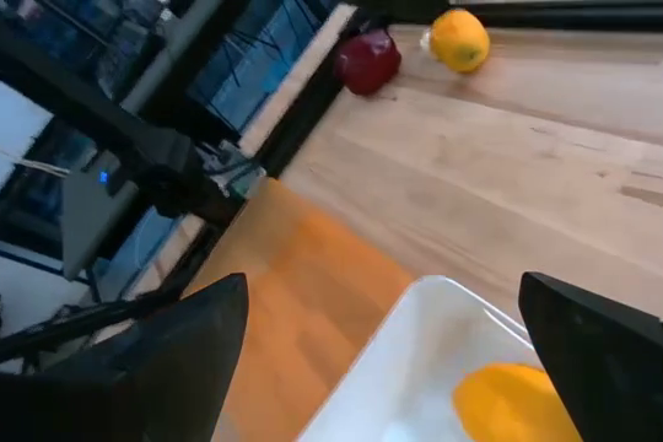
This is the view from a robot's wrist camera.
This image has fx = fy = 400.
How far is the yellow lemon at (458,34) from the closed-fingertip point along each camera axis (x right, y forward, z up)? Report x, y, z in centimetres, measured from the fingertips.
[9.3, 30.0, 21.1]

